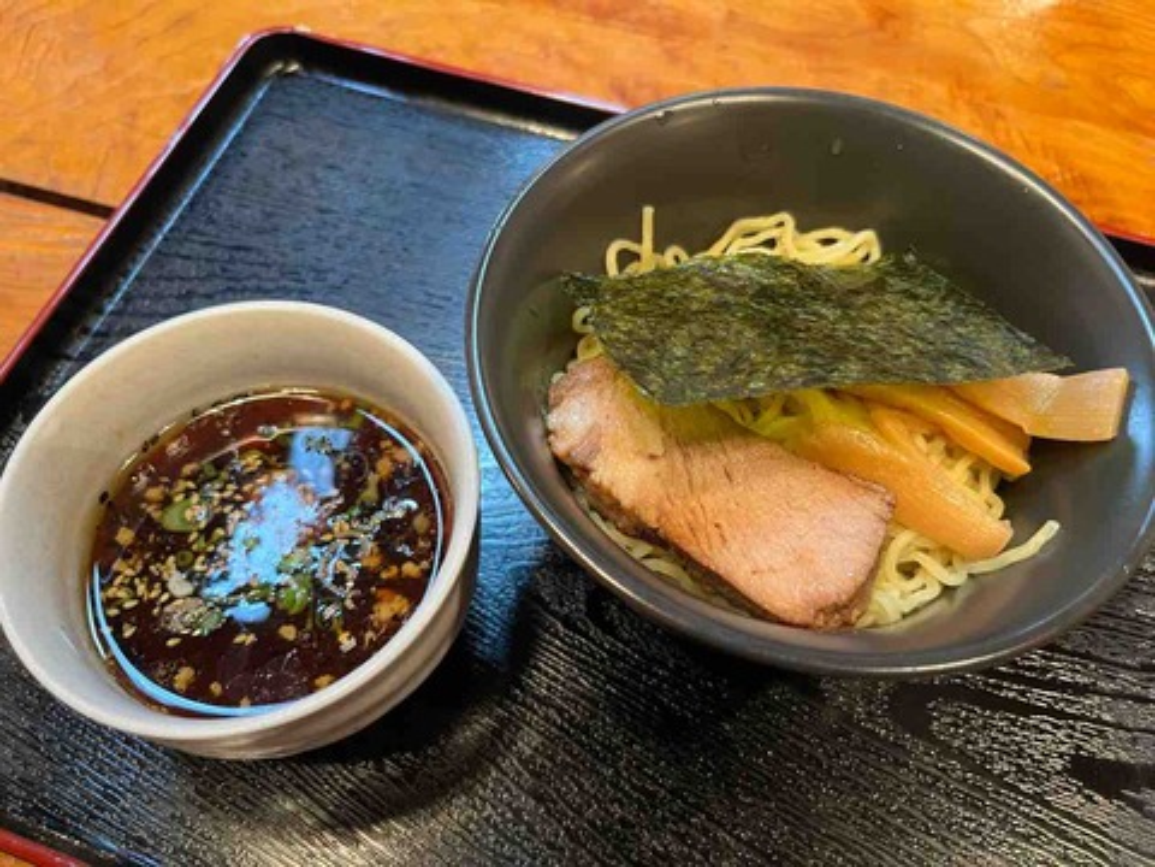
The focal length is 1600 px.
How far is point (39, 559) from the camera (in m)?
0.402
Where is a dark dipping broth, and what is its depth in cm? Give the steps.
Pixel: (263, 550)
Edge pixels: (102, 651), (424, 446)
Apparent size = sqrt((424 - 102)**2 + (651 - 446)**2) = 382 px
True size ~ 10.1 cm
Depth = focal length * true size / apparent size = 1600 * 10.1 / 382 = 42.3 cm
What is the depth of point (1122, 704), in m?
0.432
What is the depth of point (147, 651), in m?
0.406
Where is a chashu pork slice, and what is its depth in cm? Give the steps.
Pixel: (723, 497)
Edge pixels: (549, 398), (872, 581)
Apparent size = sqrt((872 - 549)**2 + (581 - 398)**2) = 371 px
True size ~ 9.7 cm
Depth = focal length * true size / apparent size = 1600 * 9.7 / 371 = 41.8 cm
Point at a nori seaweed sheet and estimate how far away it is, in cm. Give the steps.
Pixel: (797, 328)
Edge pixels: (590, 319), (1067, 362)
Apparent size = sqrt((1067 - 590)**2 + (362 - 319)**2) = 479 px
True size ~ 12.7 cm
Depth = focal length * true size / apparent size = 1600 * 12.7 / 479 = 42.4 cm
